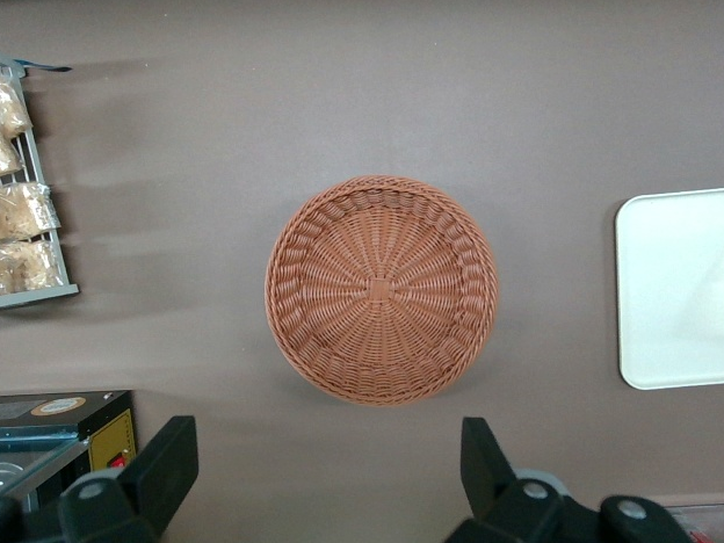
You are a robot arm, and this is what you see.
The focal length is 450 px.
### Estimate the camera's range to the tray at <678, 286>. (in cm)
about 60.1 cm

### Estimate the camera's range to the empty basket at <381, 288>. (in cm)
about 60.8 cm

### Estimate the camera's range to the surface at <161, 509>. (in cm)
about 12.2 cm

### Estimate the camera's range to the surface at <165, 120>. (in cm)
about 61.3 cm

